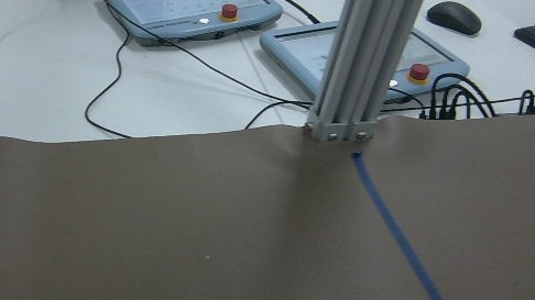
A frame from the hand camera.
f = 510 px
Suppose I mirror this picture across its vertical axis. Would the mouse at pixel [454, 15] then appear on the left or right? left
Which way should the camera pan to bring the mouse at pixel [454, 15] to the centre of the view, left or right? right
